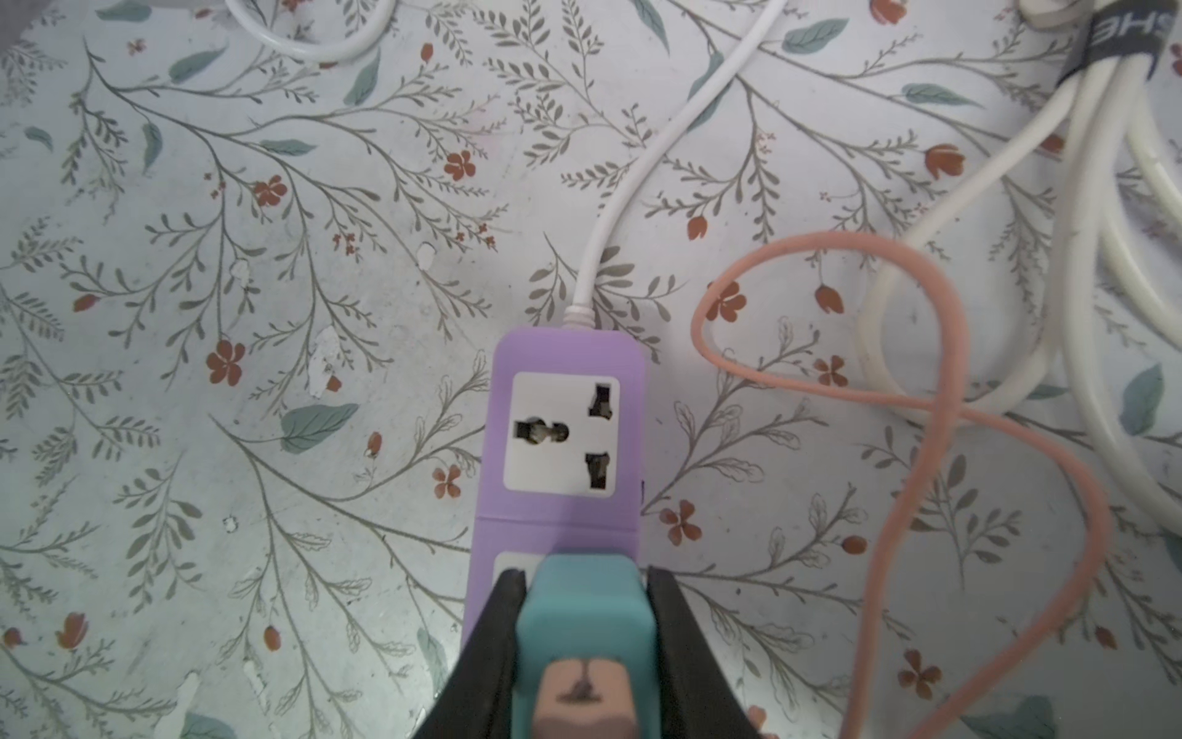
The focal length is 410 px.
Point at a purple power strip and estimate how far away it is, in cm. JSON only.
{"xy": [527, 524], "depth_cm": 11.6}
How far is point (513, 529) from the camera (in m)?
0.116
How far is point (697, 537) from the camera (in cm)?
14.6
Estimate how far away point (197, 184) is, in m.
0.196
